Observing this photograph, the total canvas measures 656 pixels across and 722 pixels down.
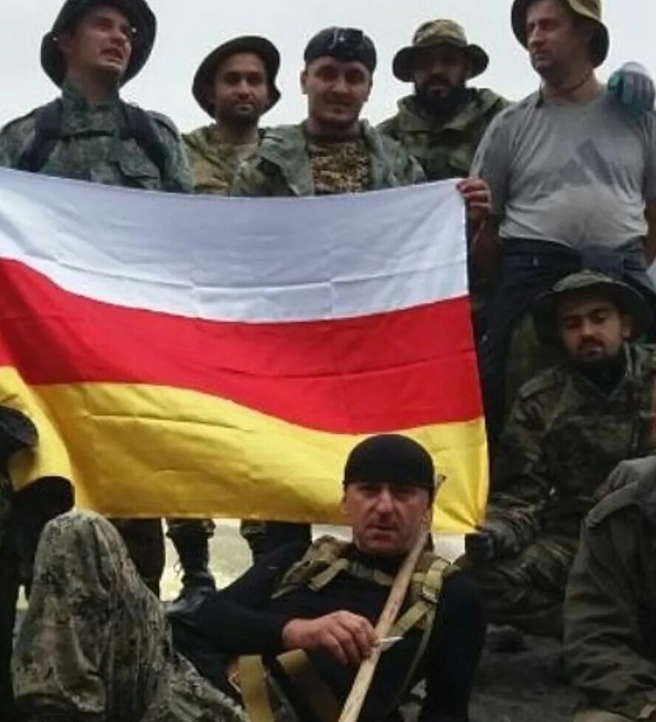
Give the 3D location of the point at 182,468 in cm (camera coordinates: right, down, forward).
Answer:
(-74, 55, 708)

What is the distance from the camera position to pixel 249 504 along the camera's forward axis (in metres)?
7.01

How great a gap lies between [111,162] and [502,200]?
242 cm

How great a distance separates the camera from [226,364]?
7.68m

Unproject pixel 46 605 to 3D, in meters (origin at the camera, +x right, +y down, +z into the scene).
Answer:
(-1.12, 0.98, 5.52)

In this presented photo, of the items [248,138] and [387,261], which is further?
[248,138]

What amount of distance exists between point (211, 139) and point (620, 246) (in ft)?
10.3

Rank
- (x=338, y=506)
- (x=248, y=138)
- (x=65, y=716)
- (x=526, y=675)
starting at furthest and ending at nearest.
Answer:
1. (x=248, y=138)
2. (x=526, y=675)
3. (x=338, y=506)
4. (x=65, y=716)

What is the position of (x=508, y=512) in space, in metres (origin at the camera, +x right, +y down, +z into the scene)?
(1.00, 0.84, 7.89)

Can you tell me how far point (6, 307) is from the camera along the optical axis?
289 inches

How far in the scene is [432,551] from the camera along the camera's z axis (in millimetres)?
6199

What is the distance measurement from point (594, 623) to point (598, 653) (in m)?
0.14

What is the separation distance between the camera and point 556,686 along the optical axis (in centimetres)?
811

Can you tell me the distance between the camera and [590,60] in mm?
8738

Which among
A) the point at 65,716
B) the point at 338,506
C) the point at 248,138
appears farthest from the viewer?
the point at 248,138

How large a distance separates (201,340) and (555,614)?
2.53m

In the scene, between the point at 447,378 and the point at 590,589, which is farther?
the point at 447,378

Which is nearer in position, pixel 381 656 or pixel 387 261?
pixel 381 656

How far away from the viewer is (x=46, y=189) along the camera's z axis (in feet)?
26.0

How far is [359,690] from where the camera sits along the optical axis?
17.6 feet

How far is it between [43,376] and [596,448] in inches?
120

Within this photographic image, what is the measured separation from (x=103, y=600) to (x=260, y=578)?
2.65 feet

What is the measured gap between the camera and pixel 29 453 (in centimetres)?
668
